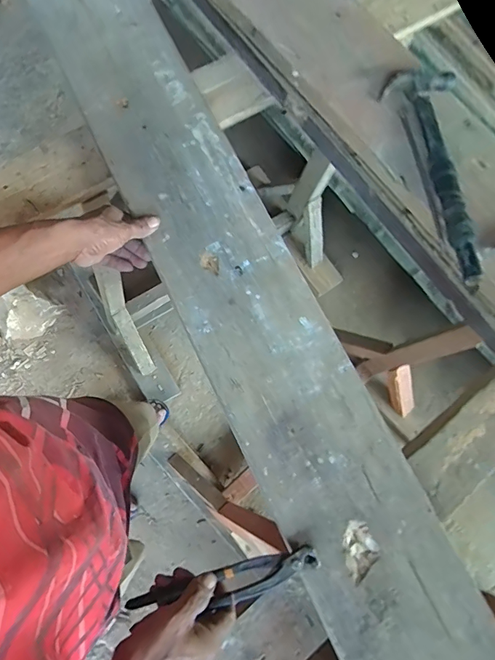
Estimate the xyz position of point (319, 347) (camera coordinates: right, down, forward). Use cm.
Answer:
(8.2, 2.5, 58.0)

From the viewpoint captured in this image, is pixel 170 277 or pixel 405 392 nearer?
pixel 170 277

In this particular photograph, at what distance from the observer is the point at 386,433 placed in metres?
0.570

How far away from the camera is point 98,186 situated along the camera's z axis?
610 mm

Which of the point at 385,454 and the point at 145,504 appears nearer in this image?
the point at 385,454

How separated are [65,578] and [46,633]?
4.5 centimetres

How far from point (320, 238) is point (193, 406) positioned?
71.4 cm

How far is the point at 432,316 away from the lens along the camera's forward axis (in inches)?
62.35

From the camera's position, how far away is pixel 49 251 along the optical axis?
44.4cm

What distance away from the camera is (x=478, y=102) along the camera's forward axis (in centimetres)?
162.5

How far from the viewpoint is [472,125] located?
721mm

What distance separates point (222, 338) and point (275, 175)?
1251mm

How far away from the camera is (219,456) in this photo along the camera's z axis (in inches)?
53.65

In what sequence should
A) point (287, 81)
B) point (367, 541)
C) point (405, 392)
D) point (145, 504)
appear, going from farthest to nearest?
point (405, 392)
point (145, 504)
point (287, 81)
point (367, 541)

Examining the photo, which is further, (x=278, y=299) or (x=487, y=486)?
(x=487, y=486)

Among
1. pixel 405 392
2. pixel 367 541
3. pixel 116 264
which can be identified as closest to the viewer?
pixel 367 541

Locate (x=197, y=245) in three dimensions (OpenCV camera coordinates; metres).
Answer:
(-0.082, -0.118, 0.580)

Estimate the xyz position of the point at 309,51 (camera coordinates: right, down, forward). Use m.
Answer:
(0.081, -0.447, 0.716)

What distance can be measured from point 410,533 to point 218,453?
2.938ft

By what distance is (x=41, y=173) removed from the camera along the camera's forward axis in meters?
0.584

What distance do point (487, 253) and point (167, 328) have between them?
3.254 feet

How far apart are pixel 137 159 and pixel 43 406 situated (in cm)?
38.3

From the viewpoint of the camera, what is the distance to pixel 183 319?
1.790ft
